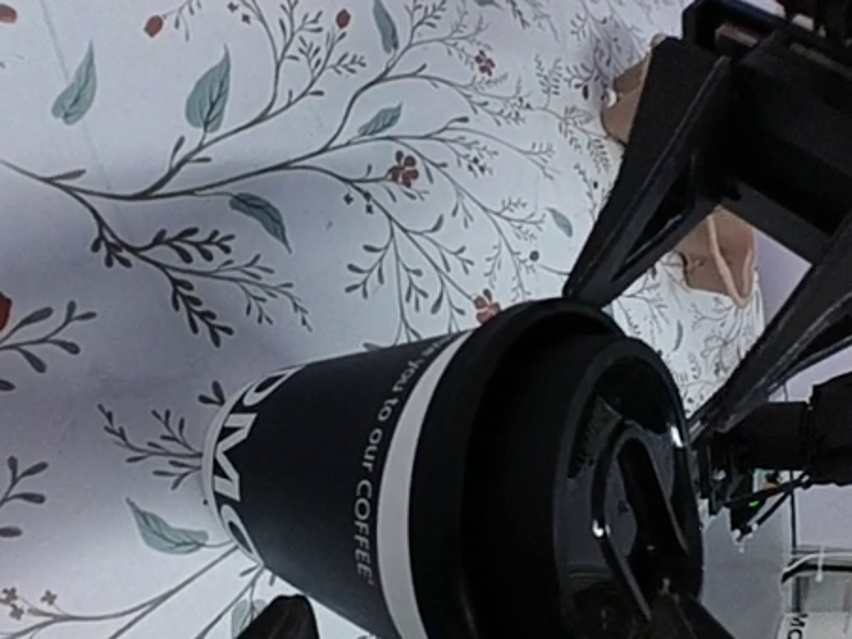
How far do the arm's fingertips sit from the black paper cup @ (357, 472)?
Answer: roughly 3.8 centimeters
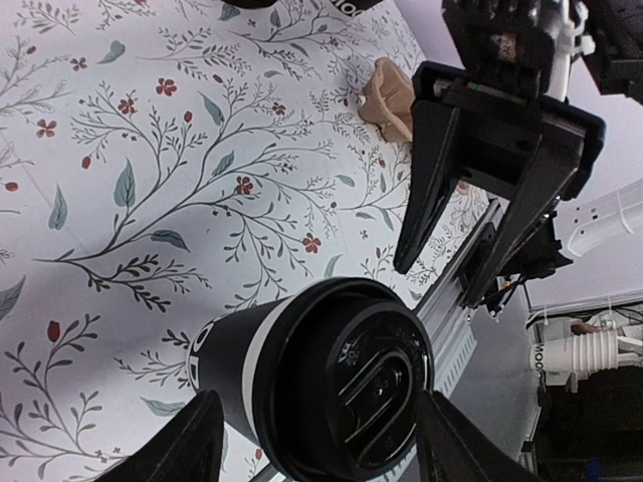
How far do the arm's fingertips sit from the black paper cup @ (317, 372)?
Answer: roughly 1.2 centimeters
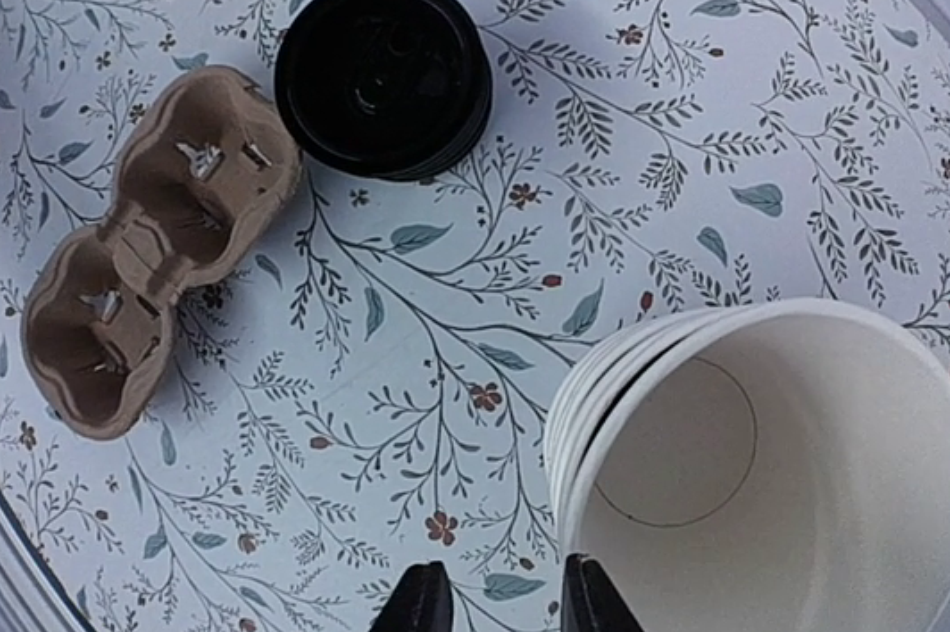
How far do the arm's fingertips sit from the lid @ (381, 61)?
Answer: roughly 22.5 centimeters
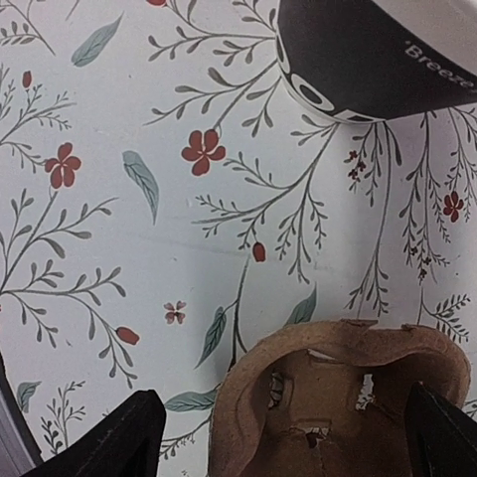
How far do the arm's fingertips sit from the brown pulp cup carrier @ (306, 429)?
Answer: roughly 7.9 centimeters
